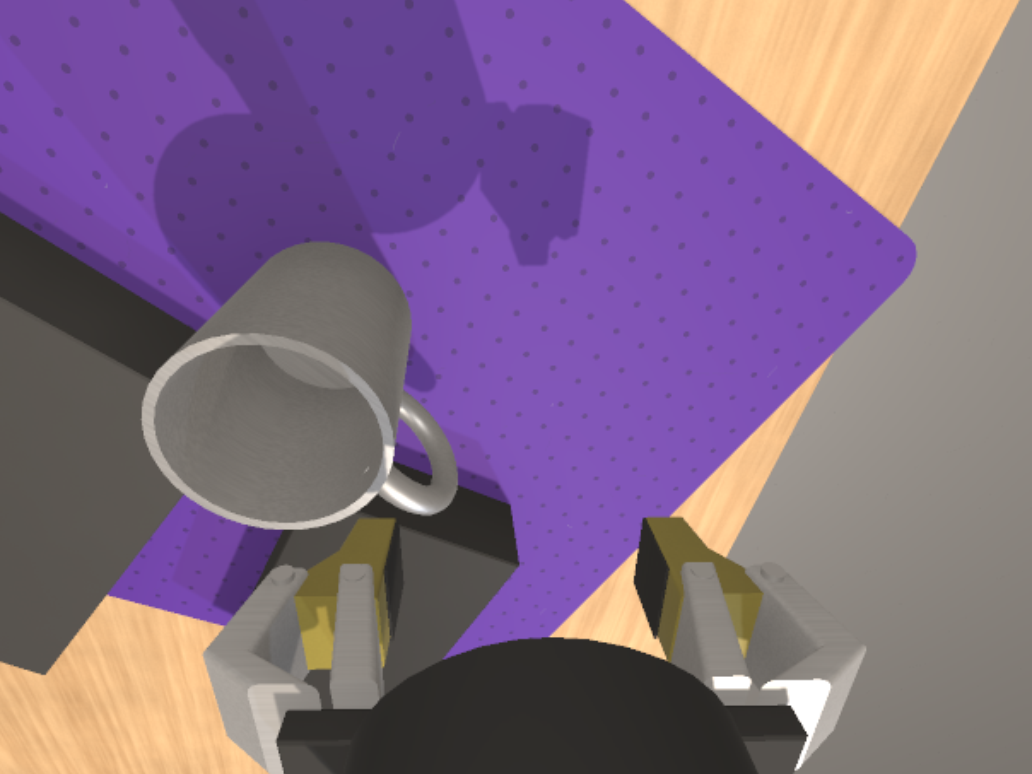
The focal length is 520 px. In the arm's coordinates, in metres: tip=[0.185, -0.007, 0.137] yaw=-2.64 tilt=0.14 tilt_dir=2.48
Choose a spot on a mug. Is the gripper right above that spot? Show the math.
Mug: at (289, 405)
Going straight down, the gripper lands at: (490, 359)
Error right in the picture ~ -0.081 m
Error up in the picture ~ -0.006 m
Picture right, in the arm's axes = (cos(yaw), sin(yaw)) = (cos(-2.64), sin(-2.64)) = (-0.877, -0.481)
Picture up, in the arm's axes = (-sin(yaw), cos(yaw)) = (0.481, -0.877)
Move = error right * picture right + error up * picture up = -0.081 * (-0.877, -0.481) + (-0.006) * (0.481, -0.877) = (0.068, 0.044) m
New position = tip + move = (0.185, -0.007) + (0.068, 0.044) = (0.253, 0.037) m
Distance to move = sqrt(0.068**2 + 0.044**2) = 0.081 m
Lined up (within 0.02 m)? 0.081 >= 0.02, so no
